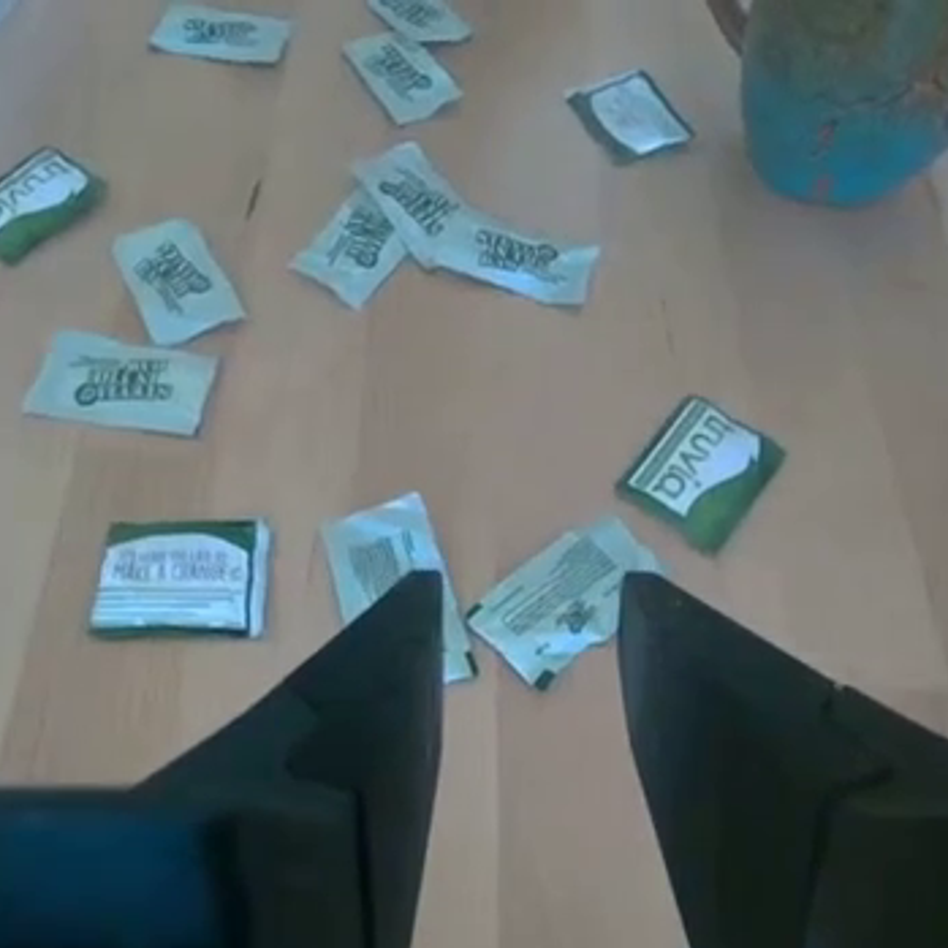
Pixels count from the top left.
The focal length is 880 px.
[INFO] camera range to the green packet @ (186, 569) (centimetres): 27.7
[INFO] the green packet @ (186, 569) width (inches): 2.0
